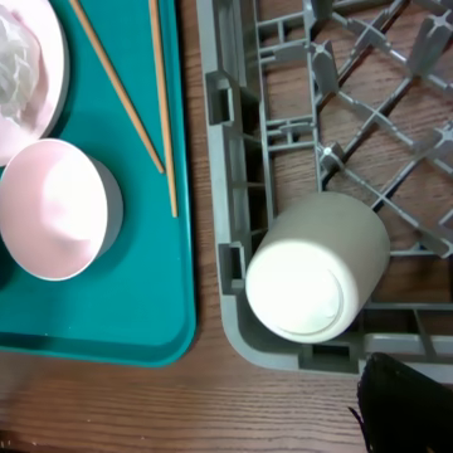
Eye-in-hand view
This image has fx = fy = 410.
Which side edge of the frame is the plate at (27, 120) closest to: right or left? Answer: left
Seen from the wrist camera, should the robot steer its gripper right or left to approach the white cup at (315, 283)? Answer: right
